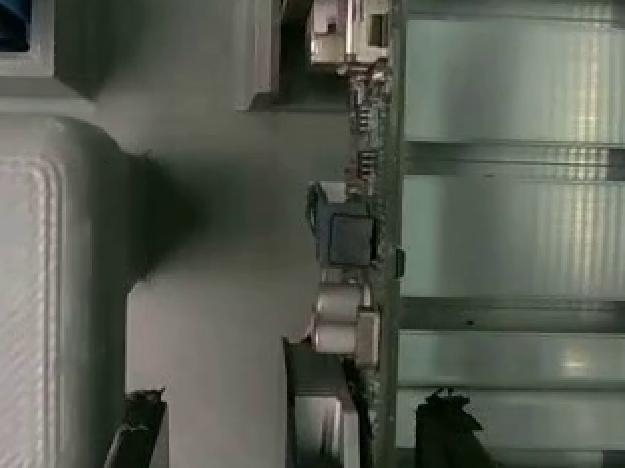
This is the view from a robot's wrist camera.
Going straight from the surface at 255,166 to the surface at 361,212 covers 0.073 m.
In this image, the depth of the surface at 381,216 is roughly 0.120 m.
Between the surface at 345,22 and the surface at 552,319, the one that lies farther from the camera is the surface at 552,319.
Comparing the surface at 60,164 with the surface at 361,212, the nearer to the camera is the surface at 60,164.
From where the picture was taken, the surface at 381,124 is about 0.117 m away.
